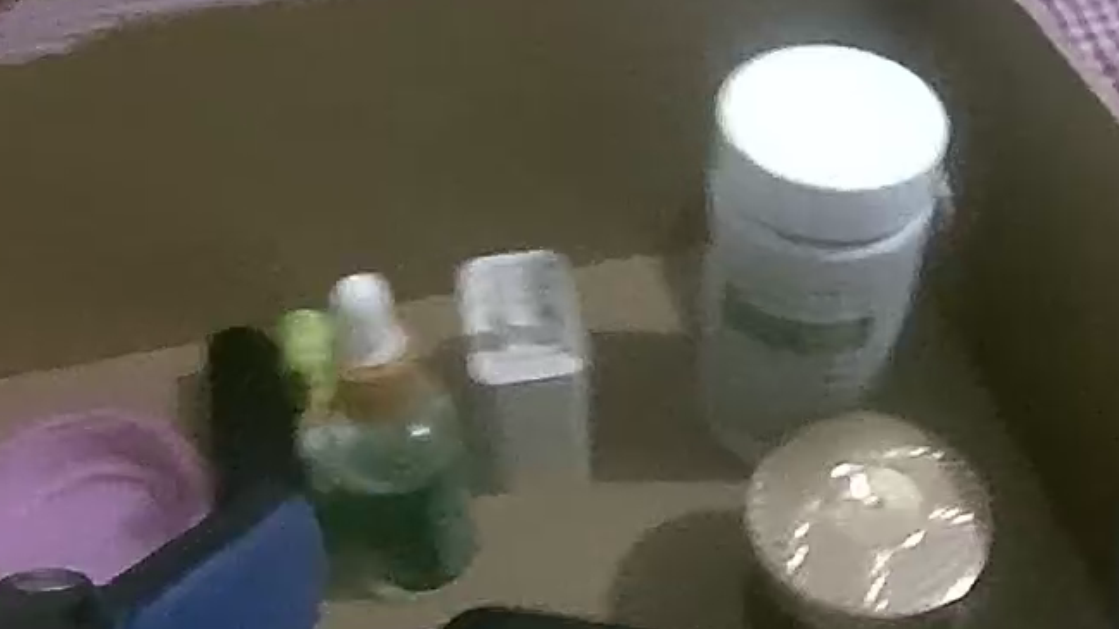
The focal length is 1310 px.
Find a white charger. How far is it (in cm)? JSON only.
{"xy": [525, 367], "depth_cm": 30.1}
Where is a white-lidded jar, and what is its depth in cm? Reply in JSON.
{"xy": [823, 255], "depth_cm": 28.0}
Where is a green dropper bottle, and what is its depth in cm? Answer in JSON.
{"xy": [380, 466], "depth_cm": 26.8}
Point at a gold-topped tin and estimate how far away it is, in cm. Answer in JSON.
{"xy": [866, 559], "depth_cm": 27.4}
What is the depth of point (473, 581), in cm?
30.5
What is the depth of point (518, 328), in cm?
30.9
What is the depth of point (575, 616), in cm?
29.0
